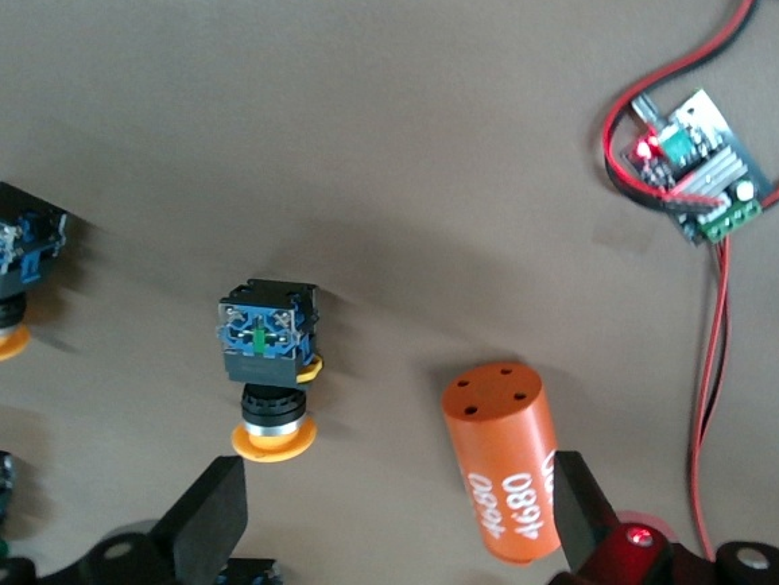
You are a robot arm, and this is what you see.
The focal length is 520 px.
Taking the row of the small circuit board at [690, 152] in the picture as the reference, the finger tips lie below it.
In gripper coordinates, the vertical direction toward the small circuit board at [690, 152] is up.
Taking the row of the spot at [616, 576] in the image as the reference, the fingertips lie above it.
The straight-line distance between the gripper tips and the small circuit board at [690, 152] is 6.0 in.
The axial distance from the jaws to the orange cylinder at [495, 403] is 2.1 in.
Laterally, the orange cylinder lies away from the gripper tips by 1.4 in right.
